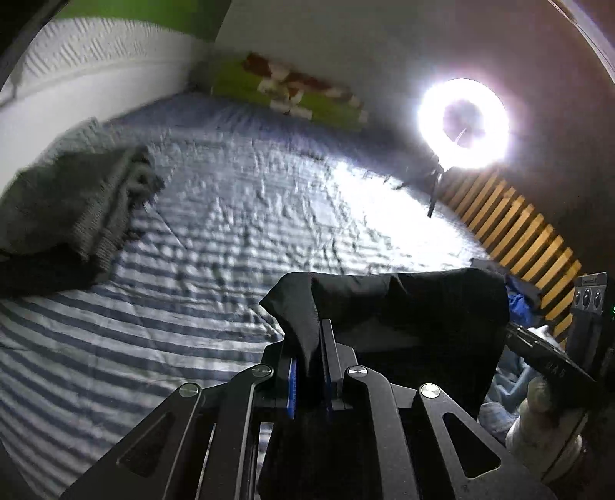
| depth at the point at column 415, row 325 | 6.7 in |
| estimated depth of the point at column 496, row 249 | 27.8 in |
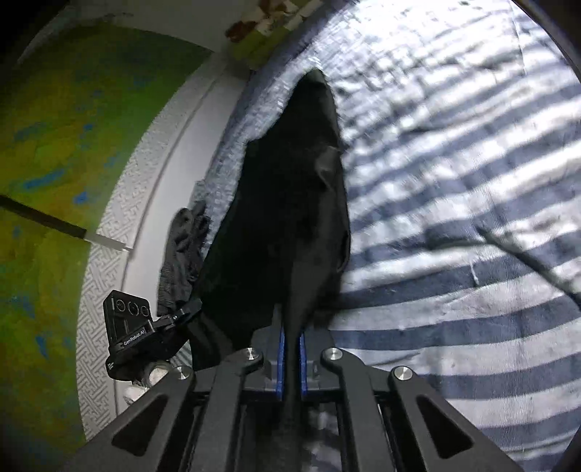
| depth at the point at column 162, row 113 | 30.5 in |
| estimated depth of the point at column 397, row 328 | 3.5 in |
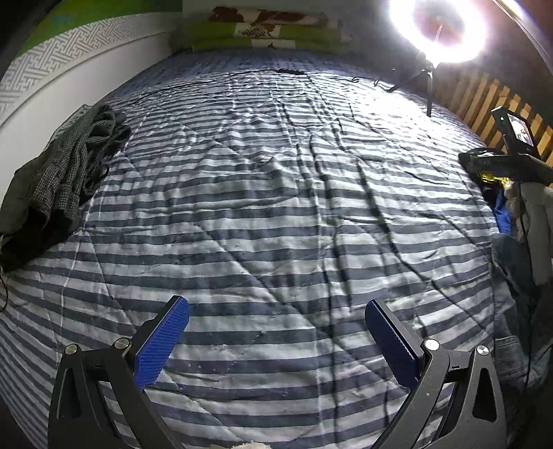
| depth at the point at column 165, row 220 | 8.0 in |
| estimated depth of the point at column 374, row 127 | 12.9 in |
